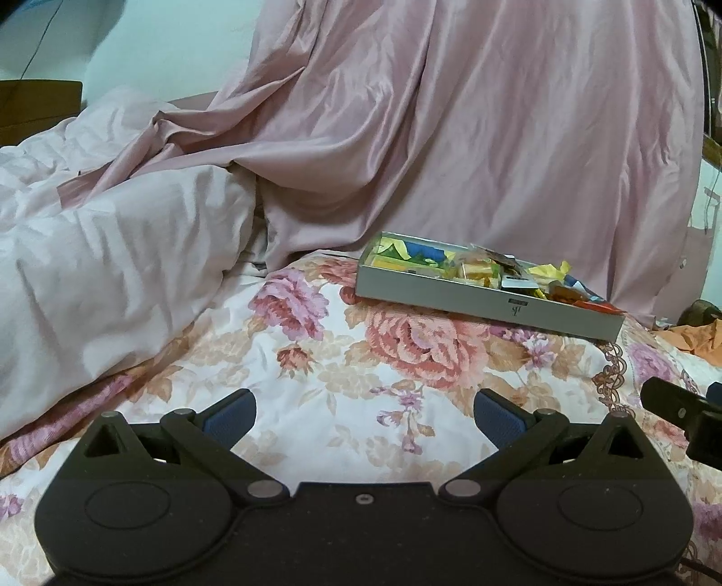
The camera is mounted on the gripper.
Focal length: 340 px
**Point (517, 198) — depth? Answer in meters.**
0.581 m.

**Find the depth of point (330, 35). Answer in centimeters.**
44.9 cm.

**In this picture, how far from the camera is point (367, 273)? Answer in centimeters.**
35.4 cm.

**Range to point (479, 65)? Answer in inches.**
21.5 in.

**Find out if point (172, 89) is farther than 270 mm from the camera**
Yes.

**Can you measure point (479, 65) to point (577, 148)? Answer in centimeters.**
27.1 cm.

